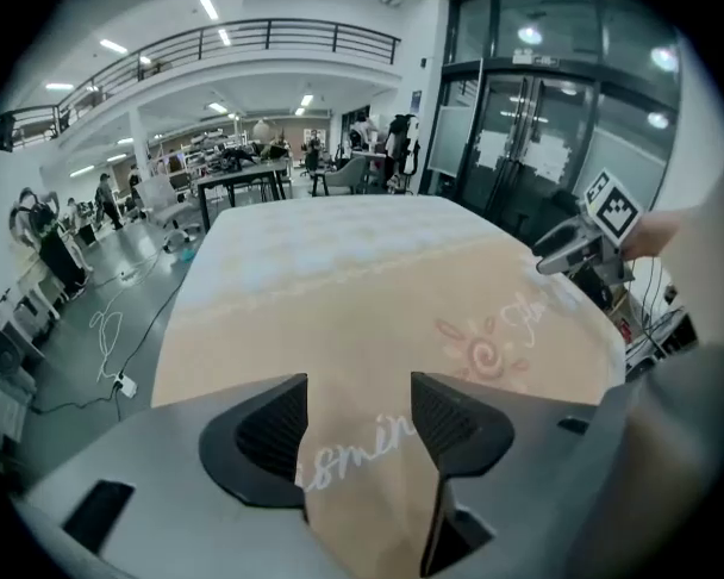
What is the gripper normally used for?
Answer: It is used to grasp and hold objects.
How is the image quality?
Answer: Slightly blurry, with fisheye distortion and dark corners.
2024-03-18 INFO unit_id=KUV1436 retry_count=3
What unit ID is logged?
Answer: The logged unit ID is KUV1436.
Tell me how far into the scene the cloth at x=367, y=334 sits, measured from the camera. Tell me briefly.
Answer: It's about 16.3cm away.
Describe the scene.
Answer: A gripper is held over a table covered with a beach-patterned cloth showing a red sun and white lettering. Behind it is a large indoor workspace with desks, chairs and people, and a balcony above. Dark-framed glass doors are on the right, near a second gripper carrying black-and-white square markers.
